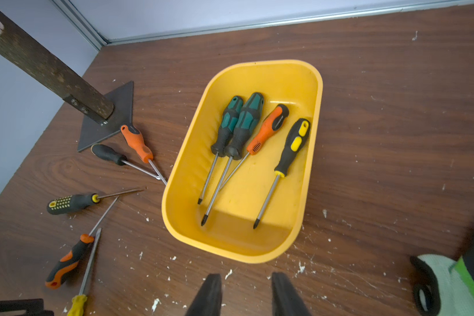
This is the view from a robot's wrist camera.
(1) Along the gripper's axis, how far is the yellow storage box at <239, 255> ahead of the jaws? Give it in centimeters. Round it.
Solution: 7 cm from the fingertips.
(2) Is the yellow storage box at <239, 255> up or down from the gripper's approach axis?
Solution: It's down.
